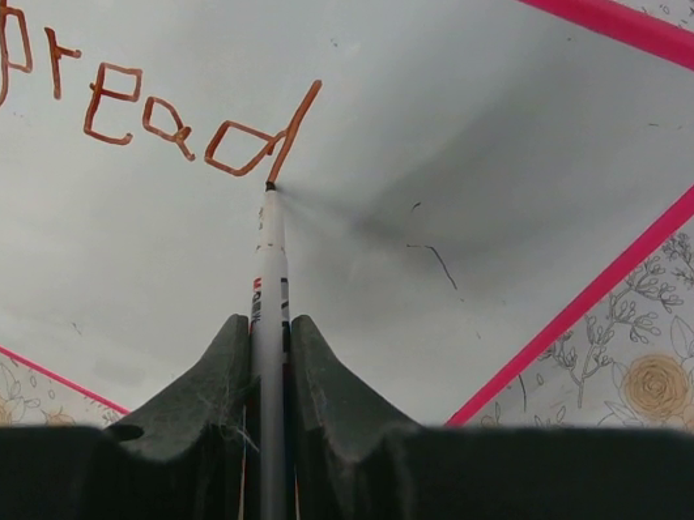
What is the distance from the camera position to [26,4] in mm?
161

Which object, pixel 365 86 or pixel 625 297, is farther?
pixel 625 297

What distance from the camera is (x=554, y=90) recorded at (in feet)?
0.45

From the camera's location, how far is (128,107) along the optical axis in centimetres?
17.7

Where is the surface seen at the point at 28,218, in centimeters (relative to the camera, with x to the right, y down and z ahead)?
(-14.0, -1.8, 23.2)

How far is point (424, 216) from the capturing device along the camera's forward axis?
0.560ft

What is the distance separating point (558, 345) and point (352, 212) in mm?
239

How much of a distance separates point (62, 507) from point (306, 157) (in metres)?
0.15

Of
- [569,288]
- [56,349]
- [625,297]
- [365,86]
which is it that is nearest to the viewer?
[365,86]

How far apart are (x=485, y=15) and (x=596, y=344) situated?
11.32 inches

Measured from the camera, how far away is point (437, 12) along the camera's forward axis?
0.13m

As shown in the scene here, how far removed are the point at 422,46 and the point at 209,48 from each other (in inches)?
2.33

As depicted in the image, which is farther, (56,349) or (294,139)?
(56,349)

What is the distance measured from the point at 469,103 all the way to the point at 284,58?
50 mm

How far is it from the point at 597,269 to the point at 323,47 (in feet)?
0.32

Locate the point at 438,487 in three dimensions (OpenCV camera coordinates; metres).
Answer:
(0.005, 0.013, 0.033)

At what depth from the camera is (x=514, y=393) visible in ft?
1.20

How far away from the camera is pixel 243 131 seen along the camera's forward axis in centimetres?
17.0

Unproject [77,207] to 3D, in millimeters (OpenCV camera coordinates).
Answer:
(-109, -22, 217)

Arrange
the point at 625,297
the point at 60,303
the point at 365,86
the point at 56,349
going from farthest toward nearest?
the point at 625,297
the point at 56,349
the point at 60,303
the point at 365,86

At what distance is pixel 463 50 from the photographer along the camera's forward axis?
137mm

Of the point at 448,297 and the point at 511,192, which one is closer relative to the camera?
the point at 511,192

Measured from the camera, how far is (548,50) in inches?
5.21
